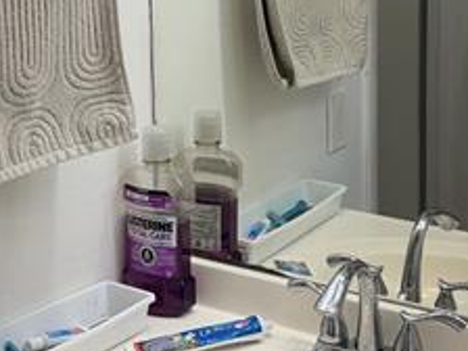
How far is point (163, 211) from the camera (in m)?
1.292
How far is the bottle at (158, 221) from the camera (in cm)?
132.6
